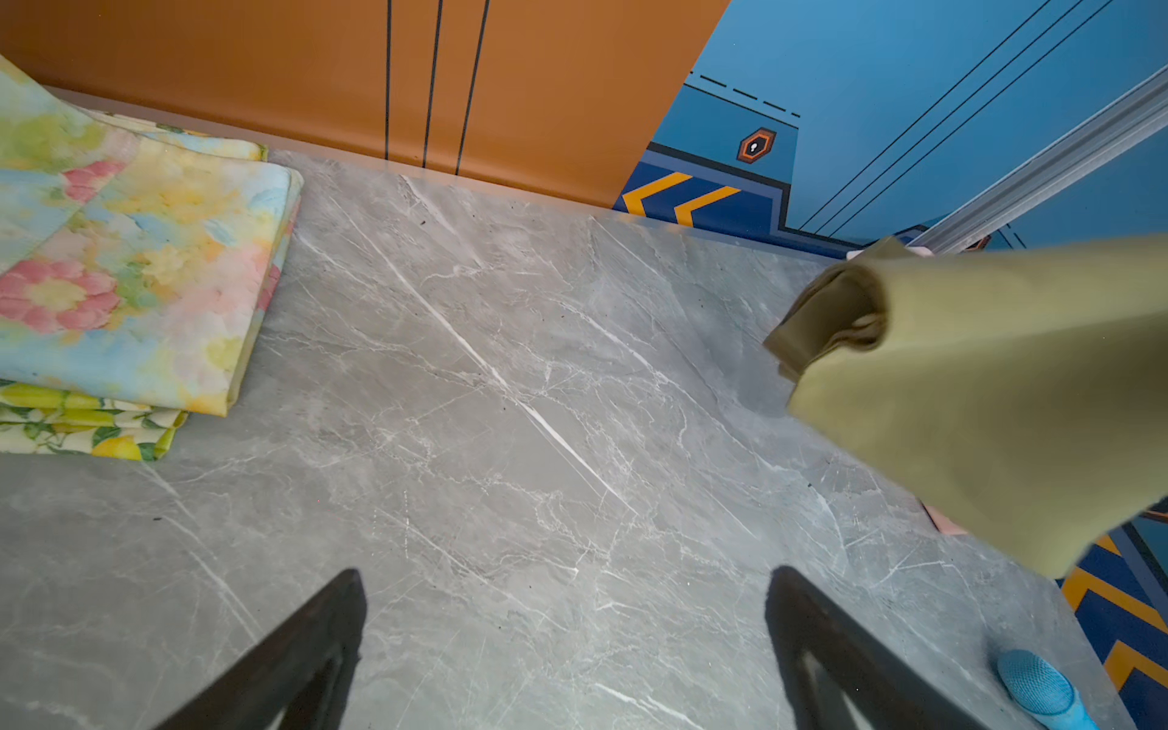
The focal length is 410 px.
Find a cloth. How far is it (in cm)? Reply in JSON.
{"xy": [148, 214], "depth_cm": 25.8}
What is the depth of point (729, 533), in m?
0.37
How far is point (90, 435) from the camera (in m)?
0.22
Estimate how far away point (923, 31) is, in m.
0.42
